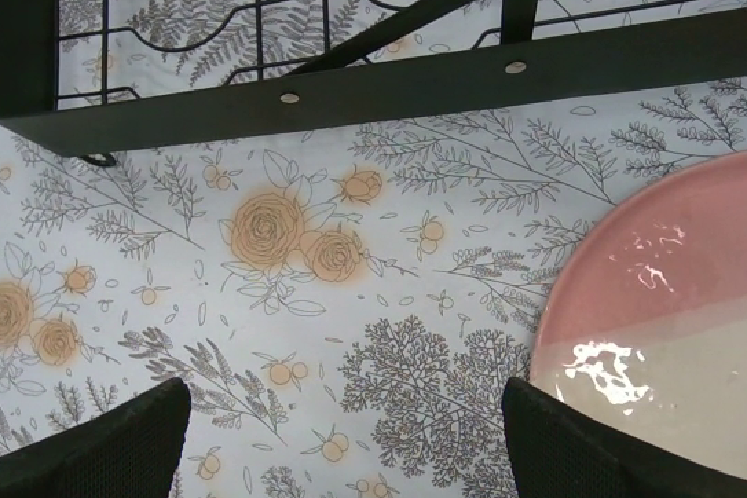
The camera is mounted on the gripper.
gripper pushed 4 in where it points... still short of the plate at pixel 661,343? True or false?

false

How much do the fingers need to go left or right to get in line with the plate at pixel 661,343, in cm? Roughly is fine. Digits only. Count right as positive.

+14

